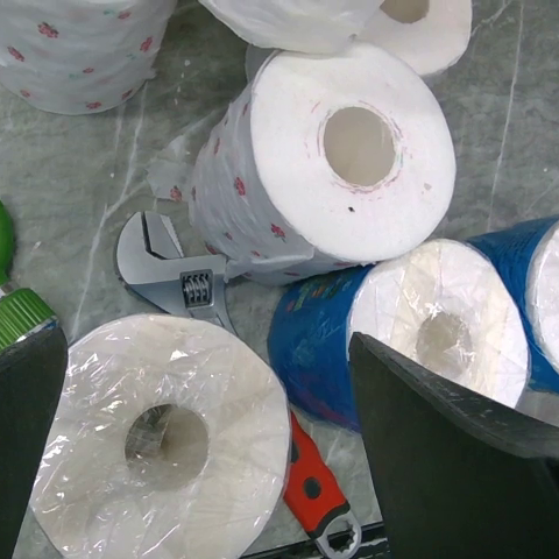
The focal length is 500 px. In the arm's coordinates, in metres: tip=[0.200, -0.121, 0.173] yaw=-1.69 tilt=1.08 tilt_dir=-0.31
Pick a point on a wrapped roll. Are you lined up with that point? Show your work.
Wrapped roll: at (158, 447)
Spot straight below the gripper: (160, 346)
Offset right in the image ≈ 0.001 m
Offset up in the image ≈ -0.040 m
Image right, in the arm's axes = (cos(yaw), sin(yaw)) = (cos(-1.69), sin(-1.69)) = (-0.119, -0.993)
Image up, in the arm's axes = (-sin(yaw), cos(yaw)) = (0.993, -0.119)
Move = offset right · image right + offset up · image up = 0.001 · (-0.119, -0.993) + (-0.040) · (0.993, -0.119) = (-0.040, 0.004) m
New position = tip + move = (0.200, -0.121) + (-0.040, 0.004) = (0.160, -0.117) m
Length of the move = √((-0.040)² + 0.004²) = 0.040 m
Lined up (within 0.02 m)? 0.040 ≥ 0.02, so no
